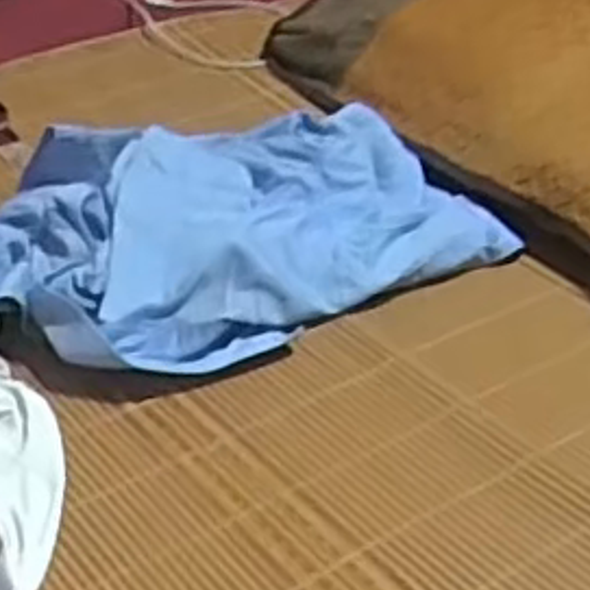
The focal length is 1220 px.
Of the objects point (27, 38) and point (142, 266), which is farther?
point (27, 38)

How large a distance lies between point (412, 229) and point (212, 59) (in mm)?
445

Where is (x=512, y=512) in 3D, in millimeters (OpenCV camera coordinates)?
(127, 128, 705)

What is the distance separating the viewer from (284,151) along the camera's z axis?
1064mm

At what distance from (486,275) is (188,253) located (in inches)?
9.28

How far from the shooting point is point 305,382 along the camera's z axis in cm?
84.5

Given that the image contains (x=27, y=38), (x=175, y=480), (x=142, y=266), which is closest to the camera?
(x=175, y=480)

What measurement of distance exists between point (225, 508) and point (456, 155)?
0.44 metres

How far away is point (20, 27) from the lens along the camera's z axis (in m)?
1.55

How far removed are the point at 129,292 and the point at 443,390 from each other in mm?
236

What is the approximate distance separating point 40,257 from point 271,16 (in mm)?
550

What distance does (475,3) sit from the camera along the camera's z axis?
112.7 cm

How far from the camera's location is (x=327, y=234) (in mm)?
946

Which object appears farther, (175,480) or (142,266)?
(142,266)

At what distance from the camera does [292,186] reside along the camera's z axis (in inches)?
41.09

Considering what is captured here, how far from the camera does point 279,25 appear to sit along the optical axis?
4.365 ft

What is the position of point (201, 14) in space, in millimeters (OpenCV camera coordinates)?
(-105, -317, 1406)

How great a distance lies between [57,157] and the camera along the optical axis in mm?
996

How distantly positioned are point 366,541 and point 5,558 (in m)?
0.20

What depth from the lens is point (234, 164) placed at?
1.04 metres

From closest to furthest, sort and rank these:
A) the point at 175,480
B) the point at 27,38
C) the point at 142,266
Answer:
the point at 175,480 → the point at 142,266 → the point at 27,38

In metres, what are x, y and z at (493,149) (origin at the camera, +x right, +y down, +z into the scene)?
(0.166, -0.122, 1.019)
